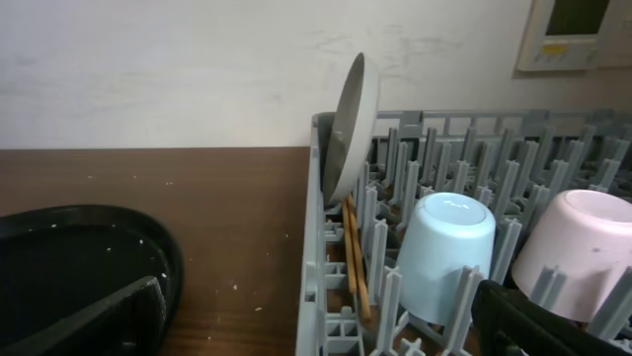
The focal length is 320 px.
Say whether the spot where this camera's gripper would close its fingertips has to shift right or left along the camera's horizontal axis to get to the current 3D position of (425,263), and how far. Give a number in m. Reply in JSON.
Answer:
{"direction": "right", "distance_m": 0.082}

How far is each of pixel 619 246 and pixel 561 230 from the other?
3.2 centimetres

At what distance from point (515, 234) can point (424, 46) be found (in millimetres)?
393

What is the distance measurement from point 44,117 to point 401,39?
0.691m

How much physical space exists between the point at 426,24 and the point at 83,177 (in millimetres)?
630

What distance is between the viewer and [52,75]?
584mm

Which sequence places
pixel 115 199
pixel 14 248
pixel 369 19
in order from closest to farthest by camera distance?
1. pixel 14 248
2. pixel 115 199
3. pixel 369 19

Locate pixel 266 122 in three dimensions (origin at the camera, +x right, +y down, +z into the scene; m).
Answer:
(-0.090, -0.104, 0.613)

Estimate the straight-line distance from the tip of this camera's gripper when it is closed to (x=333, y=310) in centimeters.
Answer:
20.9

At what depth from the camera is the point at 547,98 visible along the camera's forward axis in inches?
22.53

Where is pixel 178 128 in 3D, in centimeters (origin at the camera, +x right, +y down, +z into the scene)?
(-26.4, -9.5, 62.5)

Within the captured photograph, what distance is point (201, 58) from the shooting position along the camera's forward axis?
0.561m

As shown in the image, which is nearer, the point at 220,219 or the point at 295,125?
the point at 220,219

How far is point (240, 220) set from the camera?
0.423 metres

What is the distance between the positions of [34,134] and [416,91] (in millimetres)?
758

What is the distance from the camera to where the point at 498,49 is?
1.761 ft

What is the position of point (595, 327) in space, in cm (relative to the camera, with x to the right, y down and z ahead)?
(20.4, 10.9, 23.0)

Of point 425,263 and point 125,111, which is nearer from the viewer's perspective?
point 425,263

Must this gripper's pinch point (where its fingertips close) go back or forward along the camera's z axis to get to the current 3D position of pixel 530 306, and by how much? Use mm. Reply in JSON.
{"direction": "back", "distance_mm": 21}

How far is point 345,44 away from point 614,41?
44.3 cm

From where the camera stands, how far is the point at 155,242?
374 mm

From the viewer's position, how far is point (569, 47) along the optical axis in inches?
20.94

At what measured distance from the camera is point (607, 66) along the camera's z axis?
21.45 inches

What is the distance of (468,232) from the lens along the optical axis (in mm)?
218

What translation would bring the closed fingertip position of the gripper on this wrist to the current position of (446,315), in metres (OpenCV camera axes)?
(0.099, 0.068, 0.142)

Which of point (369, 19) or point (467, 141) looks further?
point (369, 19)

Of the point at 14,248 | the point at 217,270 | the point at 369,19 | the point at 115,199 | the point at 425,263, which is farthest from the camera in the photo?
the point at 369,19
